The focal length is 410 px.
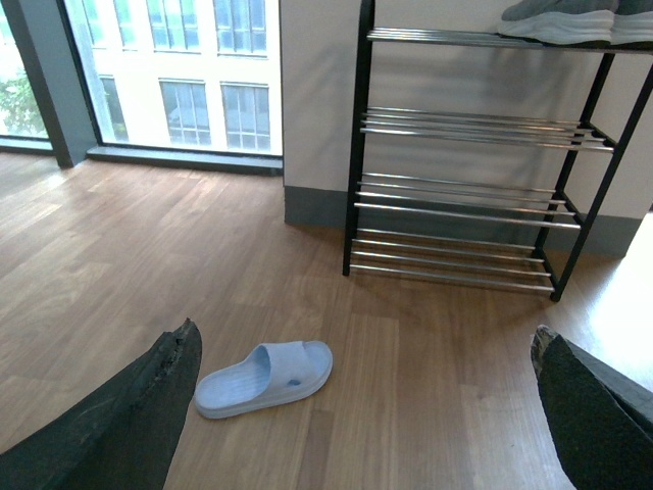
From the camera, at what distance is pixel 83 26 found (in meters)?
1.565

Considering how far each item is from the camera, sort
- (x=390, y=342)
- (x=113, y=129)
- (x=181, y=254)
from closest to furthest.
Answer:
(x=390, y=342), (x=181, y=254), (x=113, y=129)

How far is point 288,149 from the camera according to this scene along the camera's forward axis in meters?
1.109

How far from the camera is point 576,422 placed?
3.23 inches

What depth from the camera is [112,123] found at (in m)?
1.793

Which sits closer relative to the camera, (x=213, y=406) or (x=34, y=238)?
(x=213, y=406)

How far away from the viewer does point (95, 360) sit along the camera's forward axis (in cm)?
73.9

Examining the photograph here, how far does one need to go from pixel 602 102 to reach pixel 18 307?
1371 mm

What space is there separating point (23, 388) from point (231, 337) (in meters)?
0.353

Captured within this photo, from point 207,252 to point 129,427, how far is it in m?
1.021

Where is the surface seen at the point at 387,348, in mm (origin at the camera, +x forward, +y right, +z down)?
(770, 117, 186)

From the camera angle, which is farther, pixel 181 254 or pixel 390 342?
pixel 181 254

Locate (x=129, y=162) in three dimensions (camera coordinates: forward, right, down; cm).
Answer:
(162.5, -78.9, -35.1)

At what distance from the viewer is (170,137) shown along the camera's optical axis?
1798 millimetres

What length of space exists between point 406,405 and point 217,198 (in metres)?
0.929

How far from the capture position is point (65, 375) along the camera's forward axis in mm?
709

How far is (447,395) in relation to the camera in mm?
687

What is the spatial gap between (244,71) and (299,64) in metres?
0.754

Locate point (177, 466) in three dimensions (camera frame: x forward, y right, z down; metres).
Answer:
(0.592, -0.218, 0.316)

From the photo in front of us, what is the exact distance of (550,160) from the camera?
103.6 centimetres

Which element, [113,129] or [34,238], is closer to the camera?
[34,238]

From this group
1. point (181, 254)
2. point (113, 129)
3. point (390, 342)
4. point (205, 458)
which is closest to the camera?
point (205, 458)

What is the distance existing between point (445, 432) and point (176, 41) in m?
1.660
